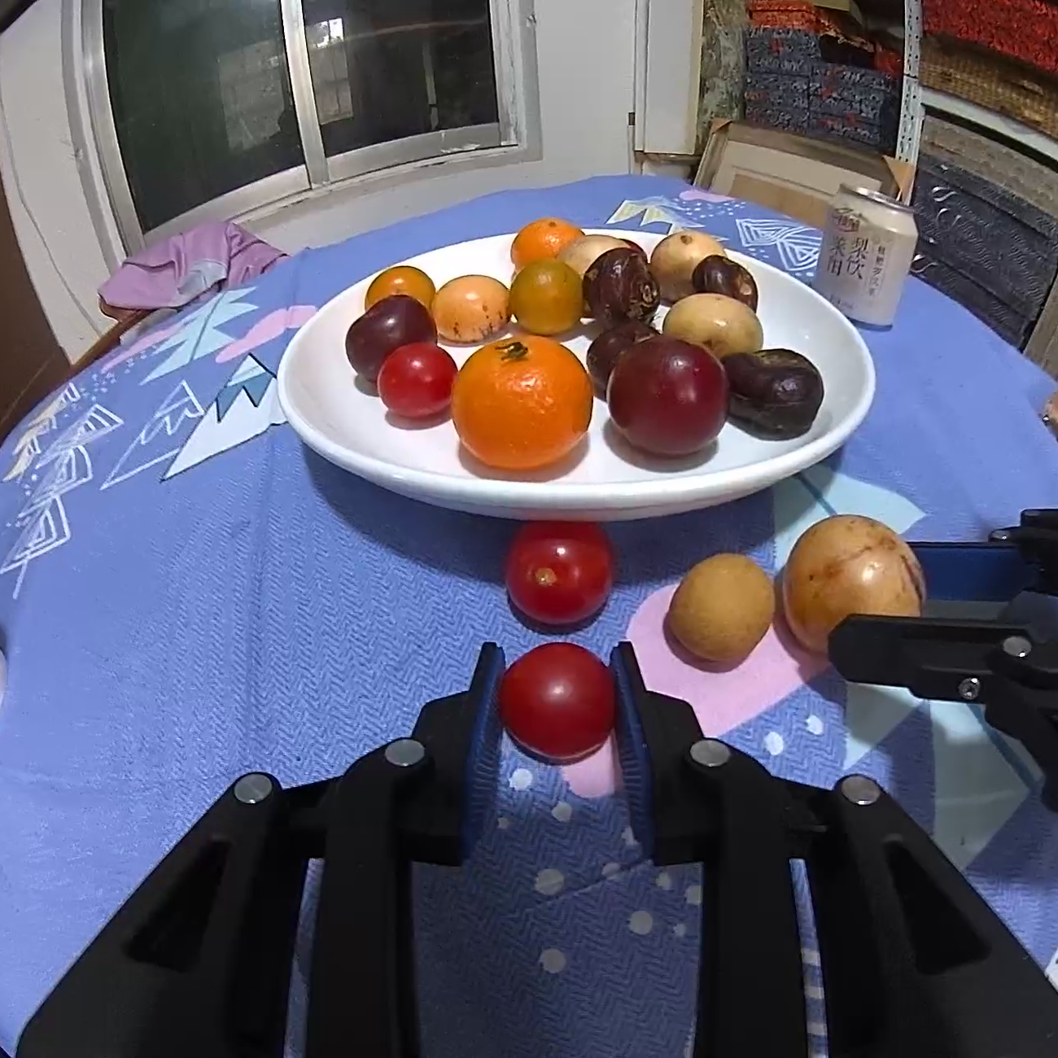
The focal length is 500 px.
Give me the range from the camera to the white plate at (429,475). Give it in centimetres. 12.1 centimetres
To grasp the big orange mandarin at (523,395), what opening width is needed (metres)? 0.043 metres
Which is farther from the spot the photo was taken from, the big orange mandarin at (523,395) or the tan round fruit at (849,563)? the big orange mandarin
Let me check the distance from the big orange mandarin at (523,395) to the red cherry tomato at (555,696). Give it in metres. 0.082 metres
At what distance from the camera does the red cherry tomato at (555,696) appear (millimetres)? 104 millimetres
